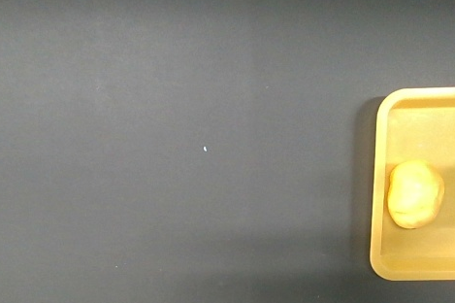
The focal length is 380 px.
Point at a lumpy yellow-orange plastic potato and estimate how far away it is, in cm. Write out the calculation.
Pixel: (416, 184)
Opposite edges: (415, 160), (415, 227)
Apparent size = 227 - 160 = 67 px
True size ~ 8.9 cm
Depth = focal length * true size / apparent size = 380 * 8.9 / 67 = 50.5 cm
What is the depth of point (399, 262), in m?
0.54
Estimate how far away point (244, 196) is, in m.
0.55
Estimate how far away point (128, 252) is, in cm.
57.0
